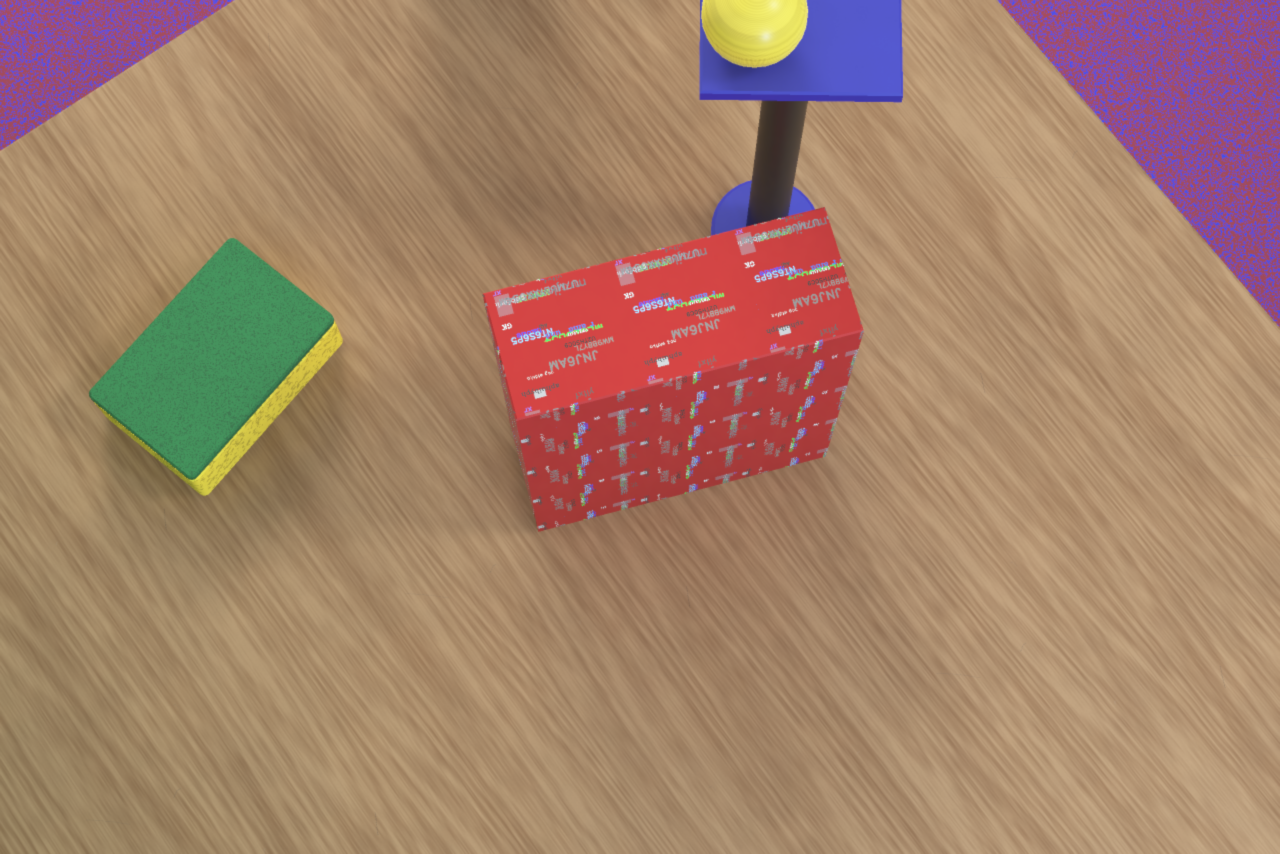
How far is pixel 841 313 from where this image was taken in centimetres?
93.7

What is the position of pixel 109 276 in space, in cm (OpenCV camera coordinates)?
(-28.4, -8.0, 116.2)

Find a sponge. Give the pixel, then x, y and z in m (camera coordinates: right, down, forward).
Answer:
(217, 366), at (-0.215, -0.031, 1.107)

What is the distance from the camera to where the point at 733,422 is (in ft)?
3.35

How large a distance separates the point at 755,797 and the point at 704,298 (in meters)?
0.28

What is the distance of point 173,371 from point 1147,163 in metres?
1.18

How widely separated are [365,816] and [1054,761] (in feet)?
1.13

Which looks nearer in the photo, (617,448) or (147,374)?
(617,448)

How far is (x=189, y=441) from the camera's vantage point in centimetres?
109.6

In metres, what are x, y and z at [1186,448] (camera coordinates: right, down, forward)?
(0.285, 0.011, 1.135)

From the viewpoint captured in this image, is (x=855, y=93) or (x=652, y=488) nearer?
(x=855, y=93)

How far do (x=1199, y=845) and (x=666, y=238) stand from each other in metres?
0.42

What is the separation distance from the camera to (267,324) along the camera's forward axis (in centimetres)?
111.3

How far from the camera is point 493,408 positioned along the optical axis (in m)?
1.14

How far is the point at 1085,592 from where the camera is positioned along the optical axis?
1114 mm

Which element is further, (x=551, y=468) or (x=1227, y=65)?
(x=1227, y=65)

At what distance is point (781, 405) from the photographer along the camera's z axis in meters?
1.01

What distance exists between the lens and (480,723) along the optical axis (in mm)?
1096
